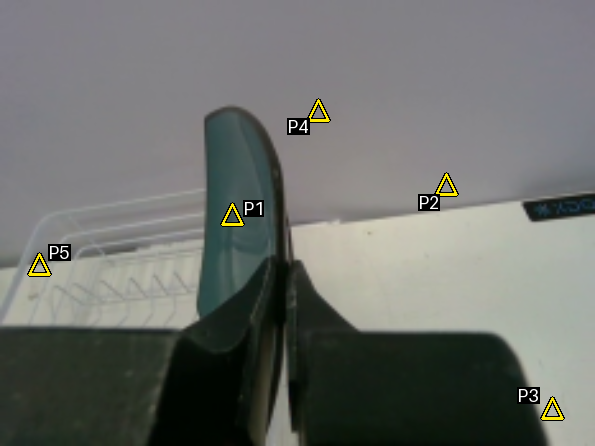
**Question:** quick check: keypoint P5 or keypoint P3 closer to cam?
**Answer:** keypoint P3

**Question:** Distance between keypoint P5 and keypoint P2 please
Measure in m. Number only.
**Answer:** 0.632

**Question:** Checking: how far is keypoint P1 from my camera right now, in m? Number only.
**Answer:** 0.192

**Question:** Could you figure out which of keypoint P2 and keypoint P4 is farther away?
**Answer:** keypoint P2

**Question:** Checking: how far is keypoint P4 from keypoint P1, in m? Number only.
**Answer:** 0.234

